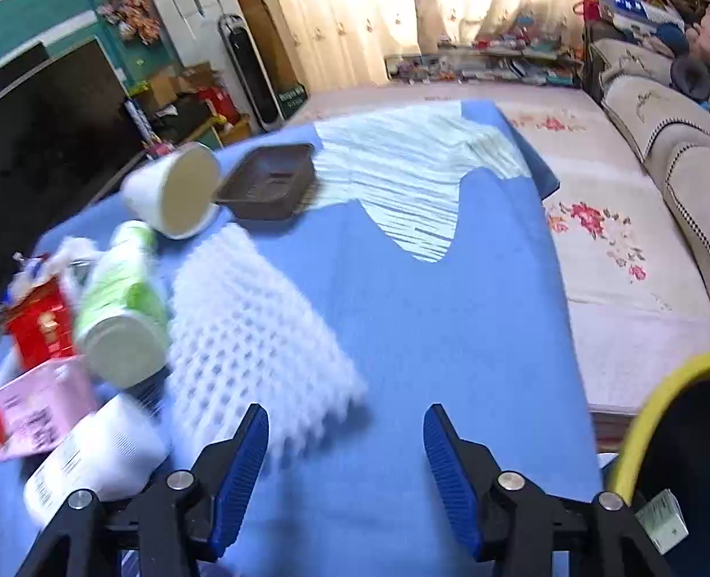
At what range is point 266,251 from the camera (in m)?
0.239

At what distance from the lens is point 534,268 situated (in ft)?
0.589

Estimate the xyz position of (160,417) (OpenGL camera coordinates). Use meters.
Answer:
(-0.110, -0.071, -0.169)

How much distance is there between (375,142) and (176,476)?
0.274 meters

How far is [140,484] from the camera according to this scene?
0.118m

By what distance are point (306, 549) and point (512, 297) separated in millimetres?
155

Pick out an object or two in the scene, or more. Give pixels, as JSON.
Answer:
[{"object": "yellow-rimmed bin", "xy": [704, 374]}]

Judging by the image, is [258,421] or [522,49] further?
[522,49]

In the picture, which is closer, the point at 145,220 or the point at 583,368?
the point at 145,220

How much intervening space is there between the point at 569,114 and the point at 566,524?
6.259 ft

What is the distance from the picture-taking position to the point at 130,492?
0.370ft

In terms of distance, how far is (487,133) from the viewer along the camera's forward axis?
25.4 centimetres

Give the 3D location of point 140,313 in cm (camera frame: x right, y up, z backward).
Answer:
(-10.9, -1.0, -15.7)

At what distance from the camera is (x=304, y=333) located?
155 mm

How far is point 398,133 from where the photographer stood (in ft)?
0.905

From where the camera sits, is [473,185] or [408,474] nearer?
[408,474]

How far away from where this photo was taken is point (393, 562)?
104 millimetres

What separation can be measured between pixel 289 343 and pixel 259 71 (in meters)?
2.398
